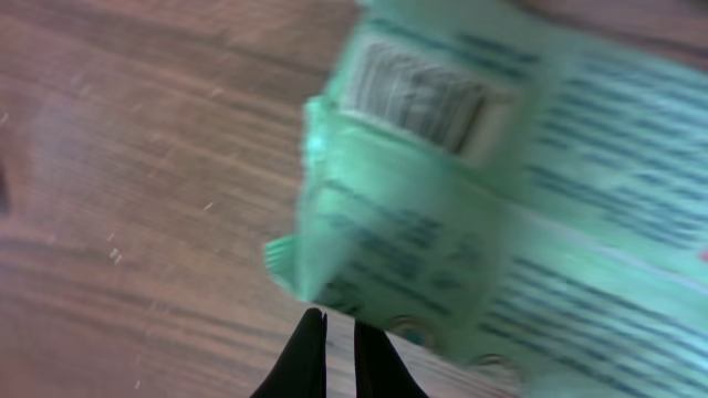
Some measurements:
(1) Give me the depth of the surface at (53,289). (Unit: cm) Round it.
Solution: 17 centimetres
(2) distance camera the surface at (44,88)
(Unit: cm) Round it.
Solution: 12 centimetres
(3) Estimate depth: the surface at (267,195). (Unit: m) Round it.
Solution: 0.11 metres
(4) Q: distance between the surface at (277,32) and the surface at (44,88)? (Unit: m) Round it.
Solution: 0.09 metres
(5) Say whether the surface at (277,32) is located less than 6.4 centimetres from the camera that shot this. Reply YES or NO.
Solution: NO
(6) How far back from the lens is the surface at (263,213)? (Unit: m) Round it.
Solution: 0.11 metres
